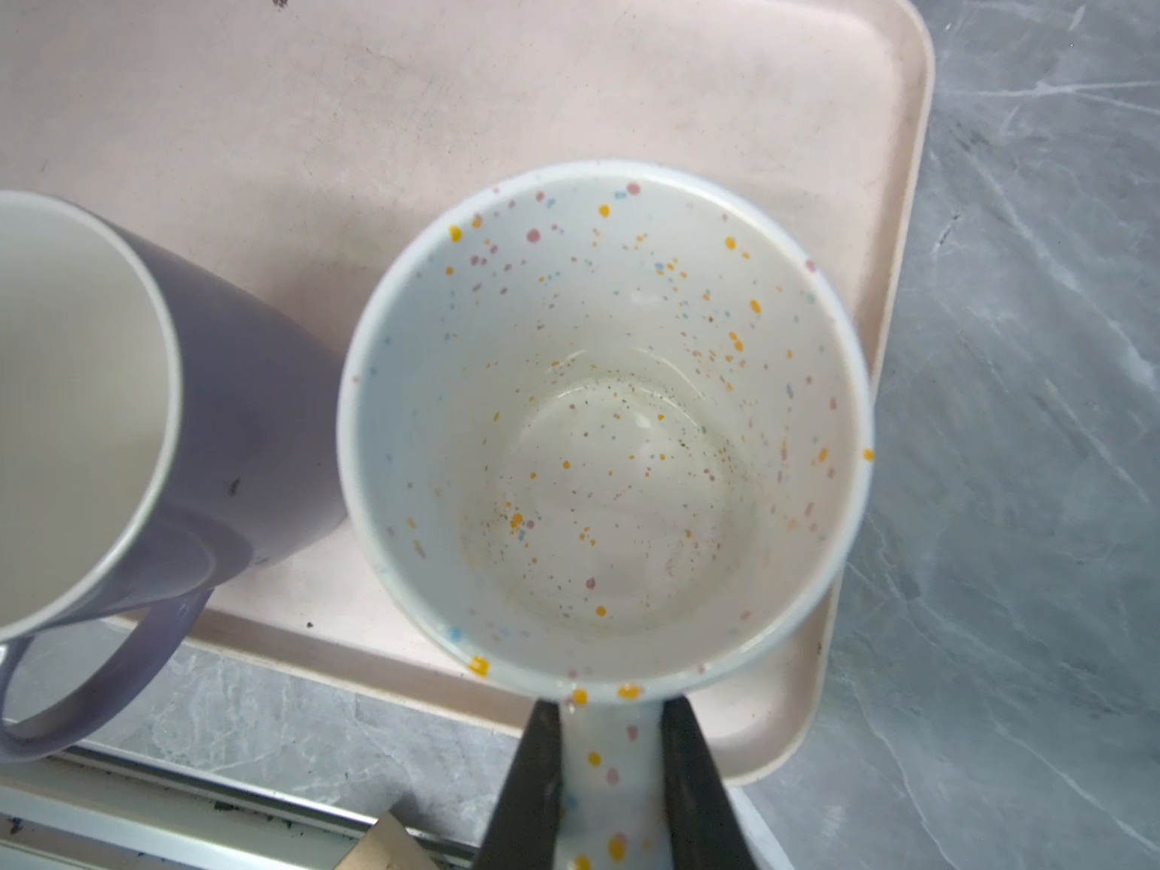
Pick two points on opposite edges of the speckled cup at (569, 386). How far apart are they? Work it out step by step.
True span ≈ 8.6 cm
Edge pixels: (436, 221), (776, 644)
Span in the image = √((776 - 436)² + (644 - 221)²) = 543 px
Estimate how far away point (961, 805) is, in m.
0.173
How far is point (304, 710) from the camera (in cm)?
18.3
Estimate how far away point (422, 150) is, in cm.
19.4
